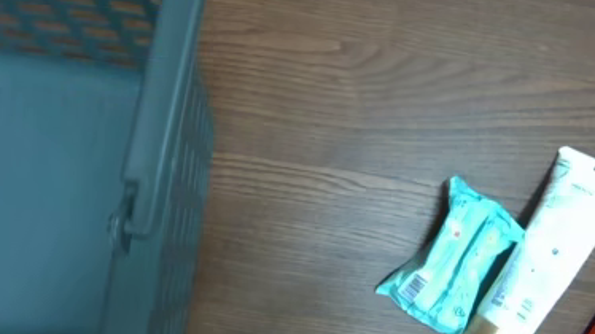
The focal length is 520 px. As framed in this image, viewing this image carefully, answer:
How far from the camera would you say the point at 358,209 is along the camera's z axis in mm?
469

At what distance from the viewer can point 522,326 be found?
1.311 ft

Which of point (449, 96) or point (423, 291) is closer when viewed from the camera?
point (423, 291)

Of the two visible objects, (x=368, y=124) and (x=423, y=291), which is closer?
(x=423, y=291)

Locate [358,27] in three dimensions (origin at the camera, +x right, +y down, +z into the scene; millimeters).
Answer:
(60, -134, 500)

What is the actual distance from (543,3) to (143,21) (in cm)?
37.6

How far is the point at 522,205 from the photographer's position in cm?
46.3

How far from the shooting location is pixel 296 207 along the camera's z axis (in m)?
0.472

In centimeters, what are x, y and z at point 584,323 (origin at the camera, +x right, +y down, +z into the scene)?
(26.6, 14.5, 44.1)

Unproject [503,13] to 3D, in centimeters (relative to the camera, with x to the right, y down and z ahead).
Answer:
(20.5, -15.3, 49.8)

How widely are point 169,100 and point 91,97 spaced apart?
316 millimetres

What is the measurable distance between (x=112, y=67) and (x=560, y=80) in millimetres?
419

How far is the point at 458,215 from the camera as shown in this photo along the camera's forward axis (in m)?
0.431

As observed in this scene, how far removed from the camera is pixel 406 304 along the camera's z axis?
436mm

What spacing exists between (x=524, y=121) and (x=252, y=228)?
10.89 inches

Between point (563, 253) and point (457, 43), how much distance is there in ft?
0.729

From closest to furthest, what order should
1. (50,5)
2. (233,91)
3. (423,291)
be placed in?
(50,5), (423,291), (233,91)

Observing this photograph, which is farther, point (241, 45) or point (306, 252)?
point (241, 45)

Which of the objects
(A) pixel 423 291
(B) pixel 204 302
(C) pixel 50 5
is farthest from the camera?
(B) pixel 204 302

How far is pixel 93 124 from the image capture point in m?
0.487

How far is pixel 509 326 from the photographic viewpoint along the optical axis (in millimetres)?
402

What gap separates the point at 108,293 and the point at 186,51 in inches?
3.95

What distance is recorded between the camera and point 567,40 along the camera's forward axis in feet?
1.608
